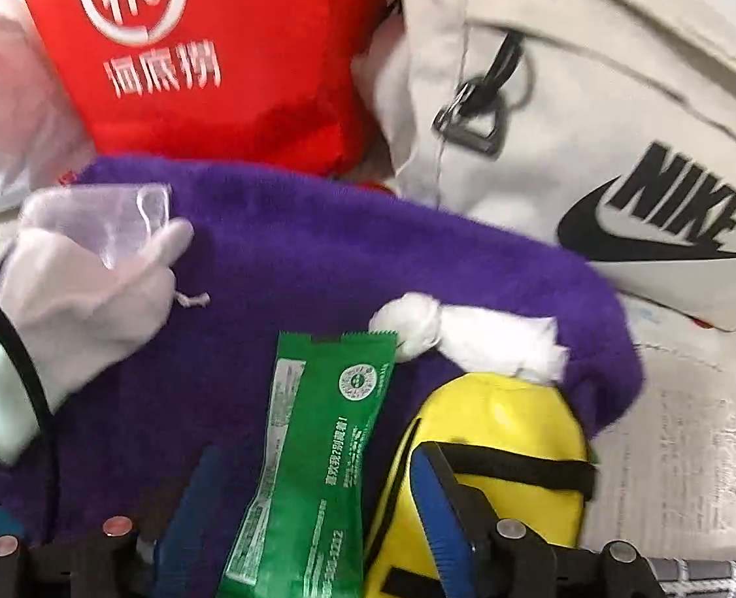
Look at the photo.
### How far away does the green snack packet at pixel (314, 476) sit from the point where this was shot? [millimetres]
139

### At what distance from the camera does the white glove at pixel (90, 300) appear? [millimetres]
150

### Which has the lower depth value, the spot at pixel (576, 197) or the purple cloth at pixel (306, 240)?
spot at pixel (576, 197)

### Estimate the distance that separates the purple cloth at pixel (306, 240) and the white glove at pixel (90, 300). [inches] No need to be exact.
4

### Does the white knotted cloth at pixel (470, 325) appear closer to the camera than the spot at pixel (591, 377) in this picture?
No

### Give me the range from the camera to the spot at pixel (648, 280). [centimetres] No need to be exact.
19

